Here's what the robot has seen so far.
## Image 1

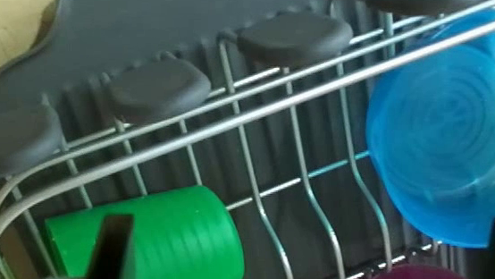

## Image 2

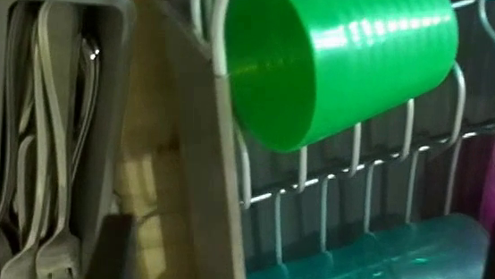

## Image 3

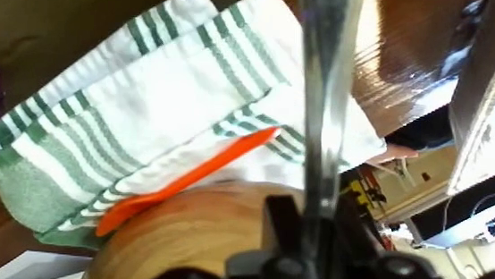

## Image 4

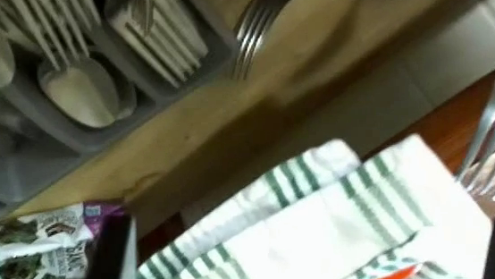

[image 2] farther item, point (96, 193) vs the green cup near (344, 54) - point (96, 193)
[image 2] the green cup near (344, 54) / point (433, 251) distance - 200 millimeters
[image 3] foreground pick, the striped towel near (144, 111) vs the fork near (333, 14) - the fork
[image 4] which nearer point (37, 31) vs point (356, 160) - point (37, 31)
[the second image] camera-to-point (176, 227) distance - 426 millimeters
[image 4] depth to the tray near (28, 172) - 435 millimeters
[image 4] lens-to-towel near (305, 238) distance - 410 millimeters
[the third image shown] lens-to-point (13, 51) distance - 551 millimeters
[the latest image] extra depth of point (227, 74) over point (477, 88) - 97 millimeters
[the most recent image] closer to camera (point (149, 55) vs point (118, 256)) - point (118, 256)
